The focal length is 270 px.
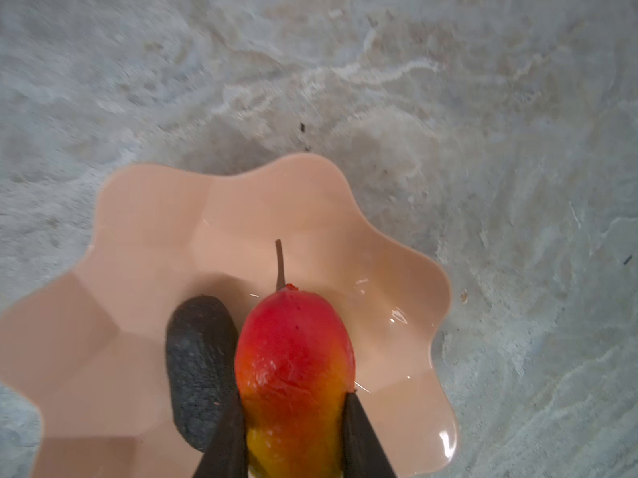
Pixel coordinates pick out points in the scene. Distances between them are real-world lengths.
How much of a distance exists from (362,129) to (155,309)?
199mm

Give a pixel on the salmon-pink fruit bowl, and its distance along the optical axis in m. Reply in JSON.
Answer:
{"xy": [145, 232], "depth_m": 0.163}

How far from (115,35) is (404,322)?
0.271m

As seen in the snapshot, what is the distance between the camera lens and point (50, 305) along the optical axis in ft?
0.461

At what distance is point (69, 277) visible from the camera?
14.6cm

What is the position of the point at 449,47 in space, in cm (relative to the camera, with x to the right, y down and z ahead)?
(10.5, -14.5, 22.8)

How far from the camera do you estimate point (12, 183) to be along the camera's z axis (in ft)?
0.578

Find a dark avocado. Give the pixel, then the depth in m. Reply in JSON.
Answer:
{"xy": [201, 364], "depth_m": 0.150}

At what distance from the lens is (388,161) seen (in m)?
0.220

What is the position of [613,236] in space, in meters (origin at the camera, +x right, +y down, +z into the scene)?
(0.271, -0.002, 0.257)

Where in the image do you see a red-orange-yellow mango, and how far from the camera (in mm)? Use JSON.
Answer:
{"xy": [293, 359], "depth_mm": 79}

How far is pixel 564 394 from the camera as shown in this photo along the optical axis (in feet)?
0.830

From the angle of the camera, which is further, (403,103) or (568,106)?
(568,106)

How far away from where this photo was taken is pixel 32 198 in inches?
7.01

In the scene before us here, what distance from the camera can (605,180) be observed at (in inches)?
10.03

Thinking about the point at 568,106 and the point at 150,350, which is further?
the point at 568,106

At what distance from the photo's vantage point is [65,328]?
0.148 m

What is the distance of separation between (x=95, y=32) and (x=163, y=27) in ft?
0.145

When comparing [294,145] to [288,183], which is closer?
[288,183]

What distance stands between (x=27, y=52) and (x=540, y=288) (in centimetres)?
42.9
